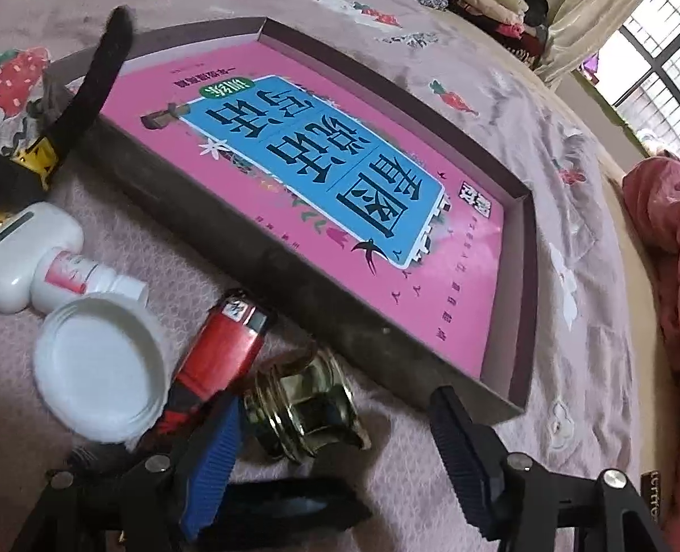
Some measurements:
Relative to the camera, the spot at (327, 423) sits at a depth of 0.11 metres.
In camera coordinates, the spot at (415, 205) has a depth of 0.22 metres.
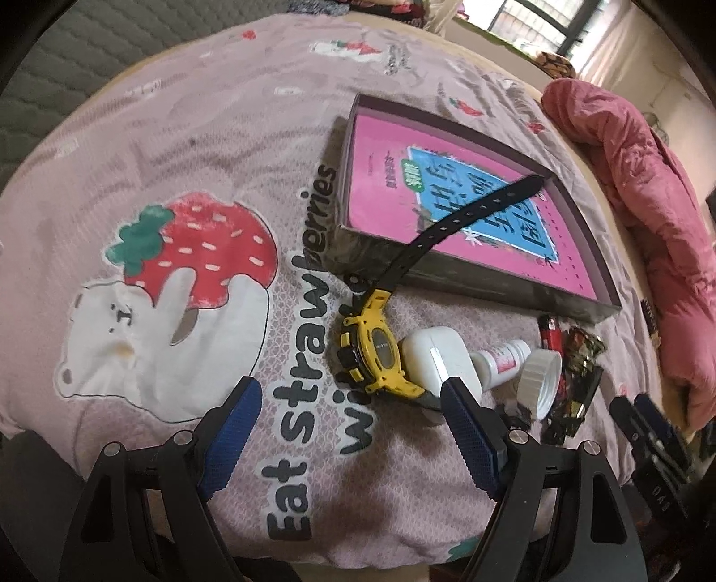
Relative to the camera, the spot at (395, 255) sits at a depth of 0.15 metres.
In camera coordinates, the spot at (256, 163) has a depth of 0.19 metres.
